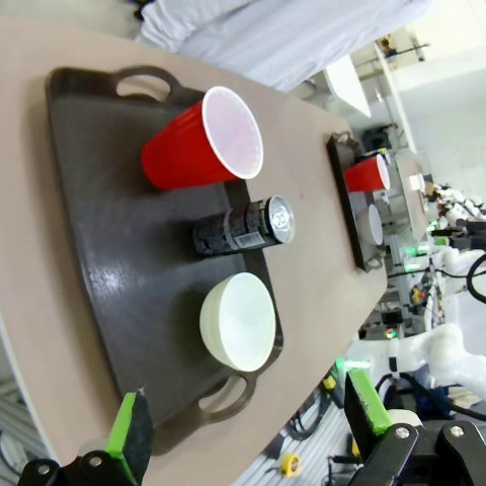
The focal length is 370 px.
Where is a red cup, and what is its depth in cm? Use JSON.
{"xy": [212, 146], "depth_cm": 32.4}
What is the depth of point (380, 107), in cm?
422.3
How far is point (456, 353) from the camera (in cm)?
89.9
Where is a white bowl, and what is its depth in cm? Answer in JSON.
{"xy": [238, 314], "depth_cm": 40.4}
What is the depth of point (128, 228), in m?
0.361
